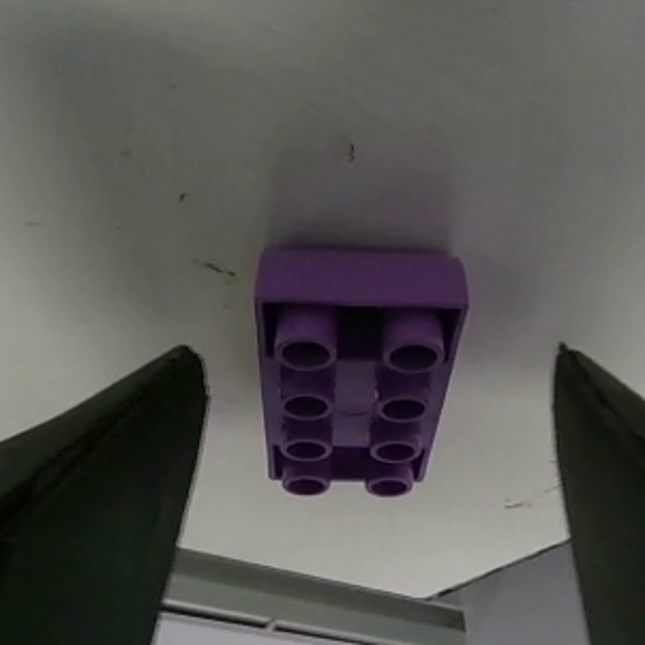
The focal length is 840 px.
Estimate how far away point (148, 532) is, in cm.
11.6
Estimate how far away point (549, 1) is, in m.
0.104
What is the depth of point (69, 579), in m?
0.090
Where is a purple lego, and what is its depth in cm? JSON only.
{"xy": [361, 328], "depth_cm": 13.1}
